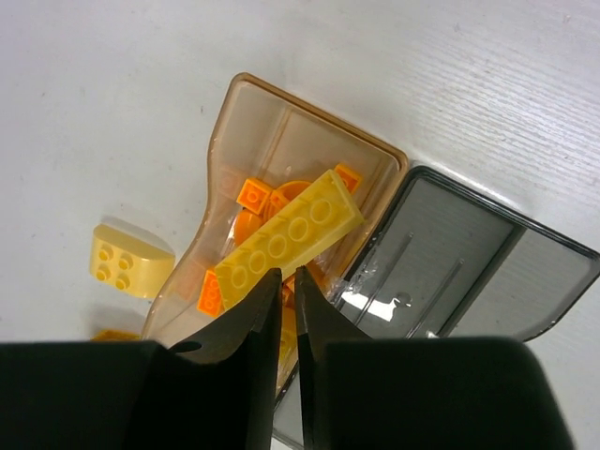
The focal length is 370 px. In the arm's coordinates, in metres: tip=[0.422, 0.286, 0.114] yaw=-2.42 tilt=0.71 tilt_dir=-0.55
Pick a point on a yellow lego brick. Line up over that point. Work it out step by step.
Yellow lego brick: pixel (323, 213)
Where the gripper would land: (312, 249)
Error right in the picture ≈ 0.006 m
Error up in the picture ≈ 0.017 m
Picture right, in the arm's axes = (cos(yaw), sin(yaw)) = (cos(-2.42), sin(-2.42)) = (-0.751, -0.661)
Picture up, in the arm's axes = (-sin(yaw), cos(yaw)) = (0.661, -0.751)
Move = error right × picture right + error up × picture up = 0.006 × (-0.751, -0.661) + 0.017 × (0.661, -0.751) = (0.007, -0.017) m
New position = tip + move = (0.422, 0.286) + (0.007, -0.017) = (0.429, 0.269) m
Distance to move = √(0.007² + (-0.017)²) = 0.018 m
Lined up before moving (within 0.02 m)? 0.018 < 0.02, so yes
